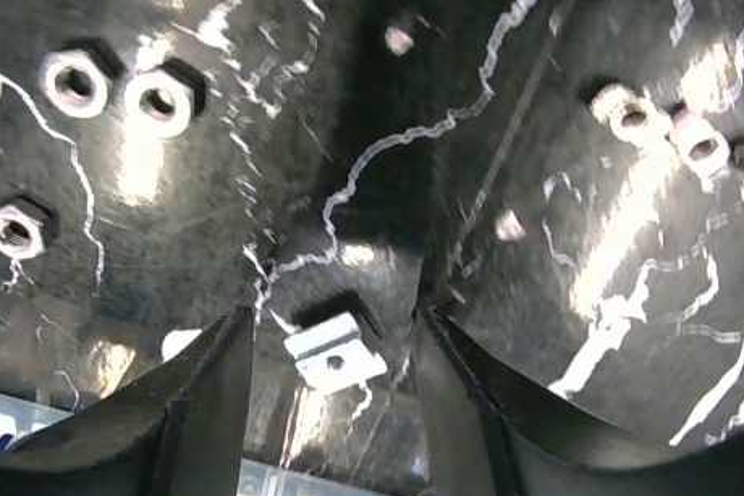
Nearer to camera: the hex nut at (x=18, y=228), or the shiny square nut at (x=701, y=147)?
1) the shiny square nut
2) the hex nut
1
